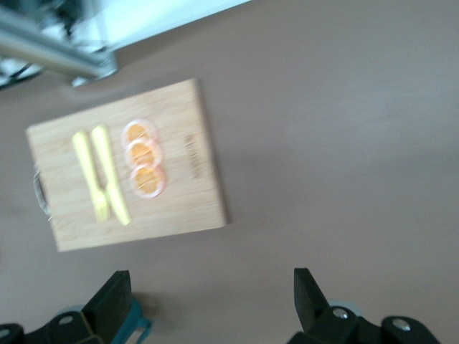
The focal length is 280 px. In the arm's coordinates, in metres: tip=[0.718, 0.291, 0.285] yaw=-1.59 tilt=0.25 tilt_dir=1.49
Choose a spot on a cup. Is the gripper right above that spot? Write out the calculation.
Cup: pixel (138, 326)
Spot straight below the gripper: (266, 193)
Gap right in the image ≈ -0.223 m
Gap up in the image ≈ -0.241 m
Image right, in the arm's axes = (cos(yaw), sin(yaw)) = (cos(-1.59), sin(-1.59)) = (-0.019, -1.000)
Image up, in the arm's axes = (-sin(yaw), cos(yaw)) = (1.000, -0.019)
Move = gap right · image right + gap up · image up = -0.223 · (-0.019, -1.000) + (-0.241) · (1.000, -0.019) = (-0.237, 0.228) m
Goal = tip + move = (0.718, 0.291) + (-0.237, 0.228) = (0.481, 0.519) m
Length of the move = √((-0.237)² + 0.228²) = 0.329 m
Lined up (within 0.02 m)? 0.329 ≥ 0.02, so no
